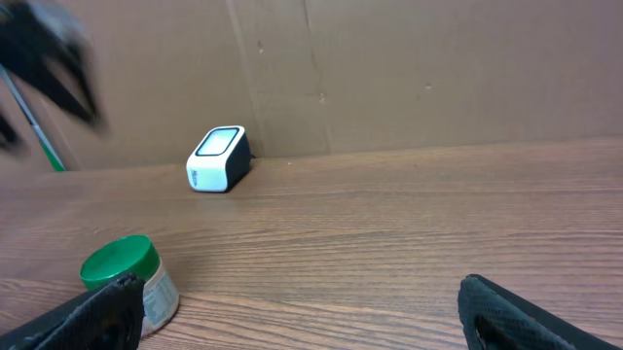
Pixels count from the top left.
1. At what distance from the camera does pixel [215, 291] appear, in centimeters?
35.9 centimeters
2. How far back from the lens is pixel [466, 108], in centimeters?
54.1 centimeters
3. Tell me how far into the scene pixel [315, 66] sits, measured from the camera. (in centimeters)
57.6 centimeters
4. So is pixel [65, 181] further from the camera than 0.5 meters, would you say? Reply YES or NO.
YES
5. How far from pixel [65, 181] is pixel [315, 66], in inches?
28.5 inches
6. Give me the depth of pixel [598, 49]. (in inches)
17.9 inches
